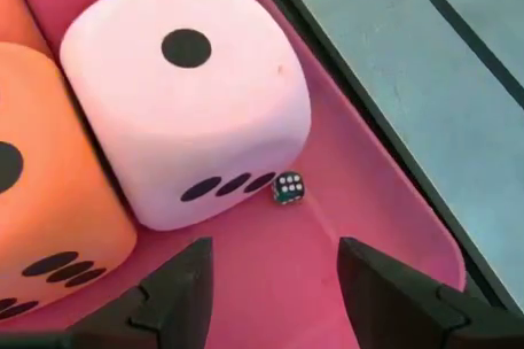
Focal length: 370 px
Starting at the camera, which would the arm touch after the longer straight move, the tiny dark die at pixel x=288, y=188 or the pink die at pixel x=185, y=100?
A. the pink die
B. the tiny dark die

B

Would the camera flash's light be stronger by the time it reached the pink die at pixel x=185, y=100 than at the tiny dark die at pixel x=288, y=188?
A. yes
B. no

A

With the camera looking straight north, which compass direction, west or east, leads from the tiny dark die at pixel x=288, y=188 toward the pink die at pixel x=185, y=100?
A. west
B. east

A

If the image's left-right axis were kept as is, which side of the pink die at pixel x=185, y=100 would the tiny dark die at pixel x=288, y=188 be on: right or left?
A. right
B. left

A

